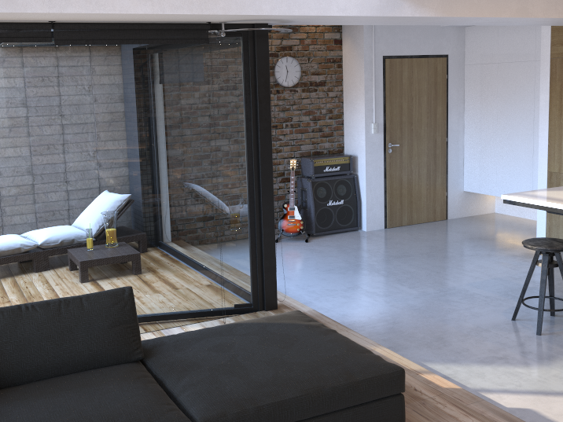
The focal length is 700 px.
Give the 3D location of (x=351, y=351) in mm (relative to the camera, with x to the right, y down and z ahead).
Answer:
(326, 661, 3314)

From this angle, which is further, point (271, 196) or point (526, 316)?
point (526, 316)

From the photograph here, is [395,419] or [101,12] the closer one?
[395,419]

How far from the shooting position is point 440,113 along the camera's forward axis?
29.3 feet

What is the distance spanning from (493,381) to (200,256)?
2.10 metres

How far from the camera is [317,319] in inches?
205

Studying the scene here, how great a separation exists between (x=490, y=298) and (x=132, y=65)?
11.4ft

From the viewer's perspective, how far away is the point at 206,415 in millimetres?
2783

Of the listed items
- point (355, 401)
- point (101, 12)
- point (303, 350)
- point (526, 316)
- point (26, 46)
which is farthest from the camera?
point (526, 316)

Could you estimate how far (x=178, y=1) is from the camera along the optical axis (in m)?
3.94

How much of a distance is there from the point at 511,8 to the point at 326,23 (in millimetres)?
1359

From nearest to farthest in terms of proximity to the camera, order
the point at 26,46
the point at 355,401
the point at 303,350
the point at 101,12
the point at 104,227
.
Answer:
the point at 355,401 → the point at 303,350 → the point at 101,12 → the point at 26,46 → the point at 104,227

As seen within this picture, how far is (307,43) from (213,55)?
12.7 feet

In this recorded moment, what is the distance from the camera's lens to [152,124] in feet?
15.6

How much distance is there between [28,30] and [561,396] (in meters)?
3.75

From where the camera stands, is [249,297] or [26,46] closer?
[26,46]

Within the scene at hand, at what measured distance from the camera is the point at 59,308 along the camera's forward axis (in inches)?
125

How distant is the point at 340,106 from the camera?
8762 mm

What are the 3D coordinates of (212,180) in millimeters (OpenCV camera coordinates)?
(-487, -217, 4909)

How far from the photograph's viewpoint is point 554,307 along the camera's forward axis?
17.8 ft

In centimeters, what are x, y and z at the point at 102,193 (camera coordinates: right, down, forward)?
(-124, -12, 478)

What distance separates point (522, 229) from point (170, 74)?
5367 mm

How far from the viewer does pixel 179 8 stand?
3.95 metres
